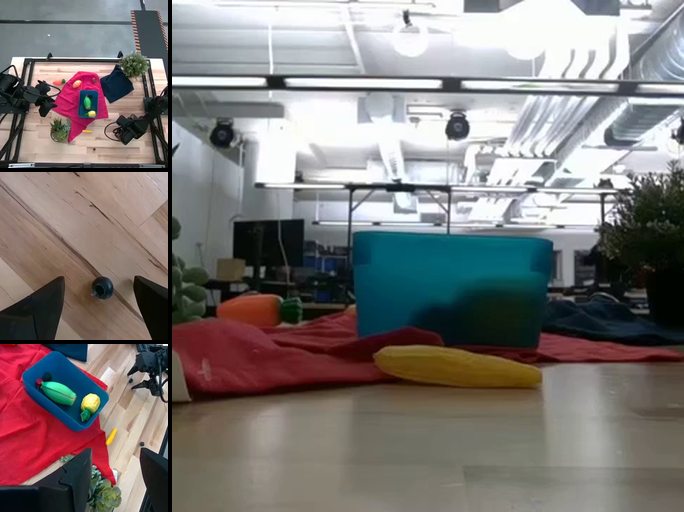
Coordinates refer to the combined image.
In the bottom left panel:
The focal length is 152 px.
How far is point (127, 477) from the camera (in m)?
0.46
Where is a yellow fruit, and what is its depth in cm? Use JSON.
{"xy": [90, 403], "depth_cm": 40.5}
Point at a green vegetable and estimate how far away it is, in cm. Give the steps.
Location: (60, 392)
Endpoints: (42, 384), (74, 401)
Apparent size = √((74 - 42)² + (401 - 384)²) = 36 px
True size ≈ 9.0 cm
Distance from the camera = focal length · true size / apparent size = 152 · 9.0 / 36 = 38.0 cm
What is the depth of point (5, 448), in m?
0.33
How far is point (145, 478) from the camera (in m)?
0.09
